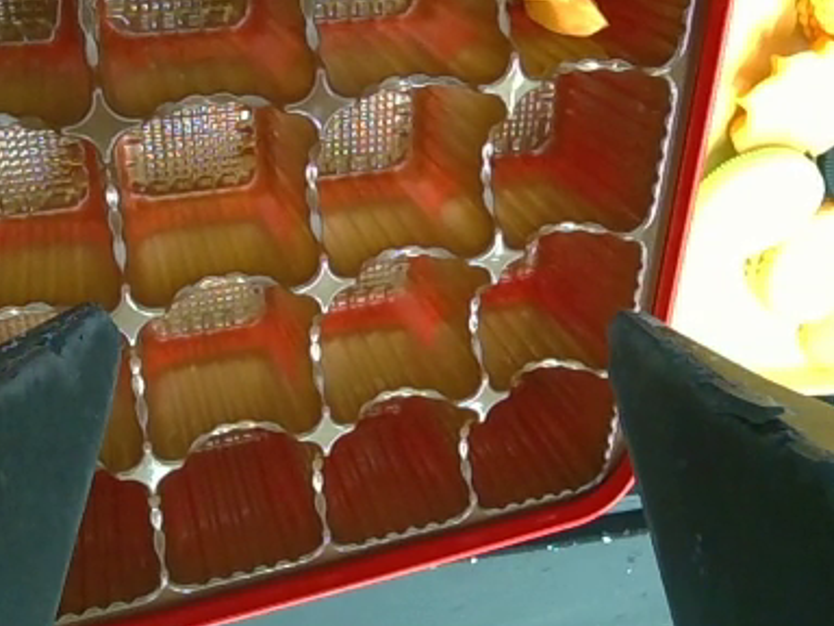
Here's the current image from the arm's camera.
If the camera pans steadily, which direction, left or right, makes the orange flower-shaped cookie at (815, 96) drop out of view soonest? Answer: Left.
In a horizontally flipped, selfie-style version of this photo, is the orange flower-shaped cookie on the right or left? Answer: Left.
